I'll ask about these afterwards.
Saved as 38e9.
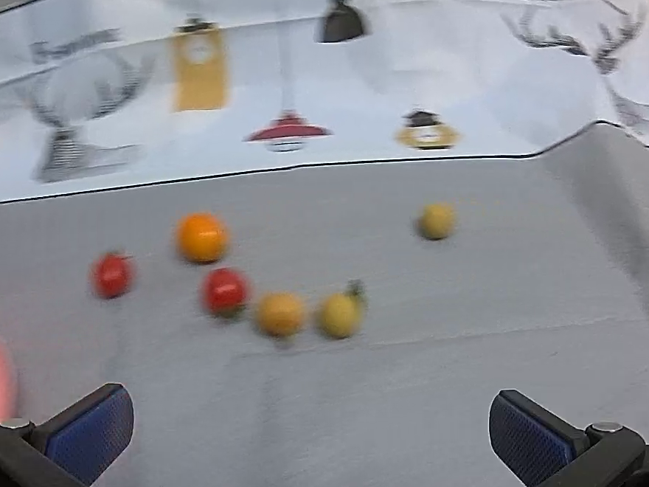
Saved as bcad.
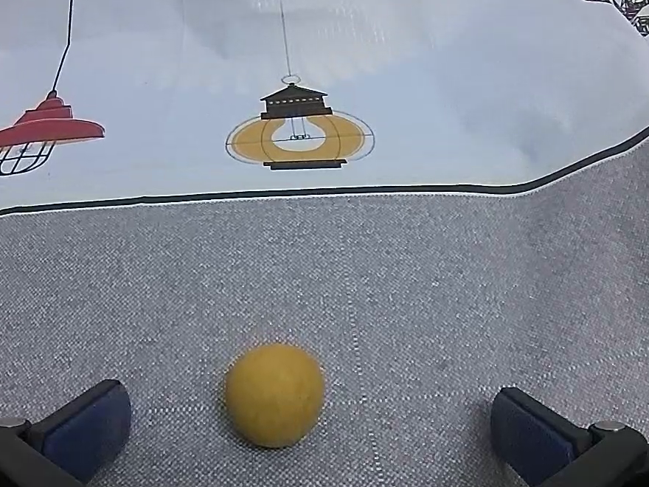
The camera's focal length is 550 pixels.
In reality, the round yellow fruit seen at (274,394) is 2.6 cm wide.
